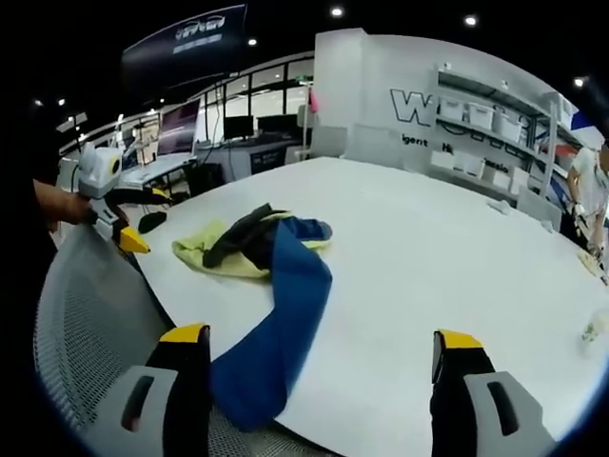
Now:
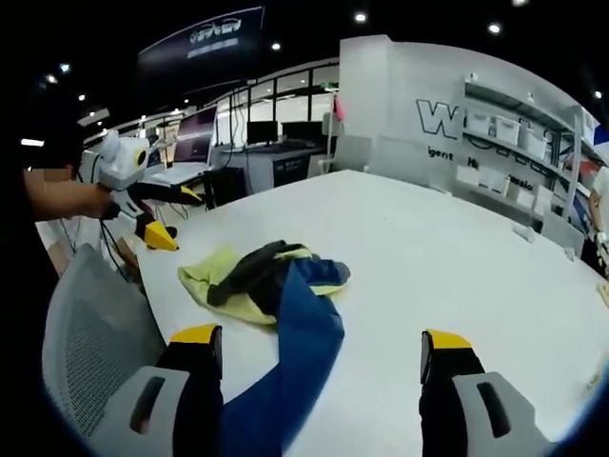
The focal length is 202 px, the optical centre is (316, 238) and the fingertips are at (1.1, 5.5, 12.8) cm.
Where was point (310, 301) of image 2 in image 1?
[299, 250]
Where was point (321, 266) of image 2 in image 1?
[307, 225]
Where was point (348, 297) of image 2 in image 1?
[333, 252]
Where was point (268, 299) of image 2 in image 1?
[261, 254]
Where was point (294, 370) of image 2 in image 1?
[290, 313]
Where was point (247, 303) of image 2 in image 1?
[242, 260]
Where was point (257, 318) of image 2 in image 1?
[251, 272]
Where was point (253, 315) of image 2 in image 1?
[248, 270]
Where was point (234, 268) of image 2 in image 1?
[226, 231]
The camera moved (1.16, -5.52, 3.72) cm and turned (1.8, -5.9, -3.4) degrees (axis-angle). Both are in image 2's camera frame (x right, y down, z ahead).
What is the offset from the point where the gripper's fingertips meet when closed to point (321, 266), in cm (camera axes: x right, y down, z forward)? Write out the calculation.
Match in image 1: (307, 225)
Lens distortion: small
Corrected for the turn = (307, 225) rotated by (-1.8, 5.9, 3.4) degrees = (328, 231)
Disparity in y = 231 - 266 = -35 px
Pixels from centre = 231 - 238 = -7 px
Depth = (focal length * move down - pixels from centre * move ahead) / disparity = (202 * (-5.52) - (-7) * 3.72) / (-35) = (-1115.04 - (-26.04)) / (-35) = -1089 / (-35) = 31.1 cm
Right of the camera: about 0.9 cm
Down from the camera: about 4.4 cm
Offset = (right, down, depth) - fingertips = (0.9, 4.4, 31.1) - (1.1, 5.5, 12.8) = (-0.2, -1.1, 18.3) cm
Would closing now pinch that exact spot? no
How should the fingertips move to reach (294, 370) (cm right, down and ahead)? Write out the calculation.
Match in image 1: (290, 313)
Lens distortion: too large to triangulate
Depth: about 19.6 cm
Right of the camera: about -2.5 cm
Down from the camera: about 15.4 cm
Offset = (right, down, depth) - fingertips = (-2.5, 15.4, 19.6) - (1.1, 5.5, 12.8) = (-3.6, 9.9, 6.8) cm
Would closing now pinch that exact spot? no
